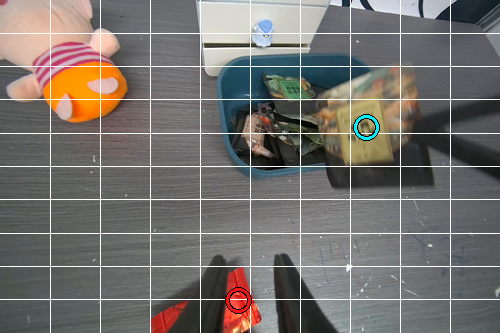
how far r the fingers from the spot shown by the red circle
Around 5.5 inches
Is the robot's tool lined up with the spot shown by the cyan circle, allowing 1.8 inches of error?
No
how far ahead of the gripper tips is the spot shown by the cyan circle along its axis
Around 3.3 inches
